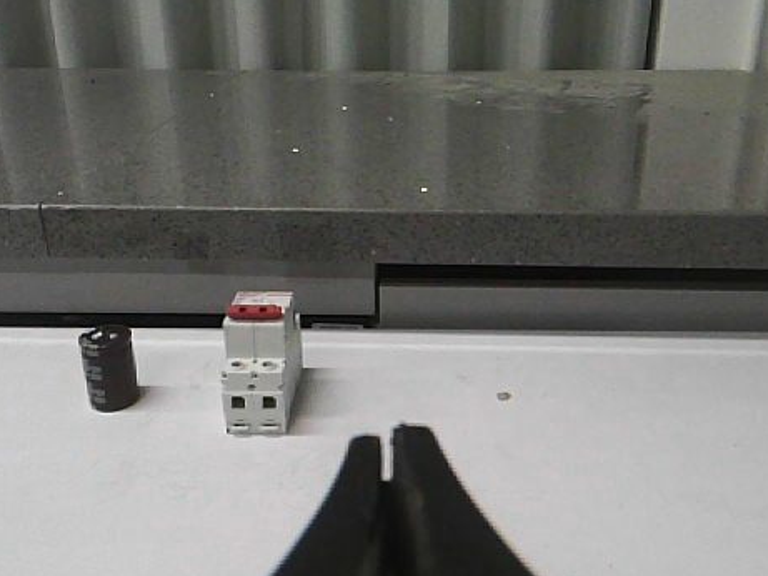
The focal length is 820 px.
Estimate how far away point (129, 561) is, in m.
0.384
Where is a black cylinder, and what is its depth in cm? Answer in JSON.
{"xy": [107, 348], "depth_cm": 48.7}
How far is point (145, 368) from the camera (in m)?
0.550
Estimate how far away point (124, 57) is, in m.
1.121
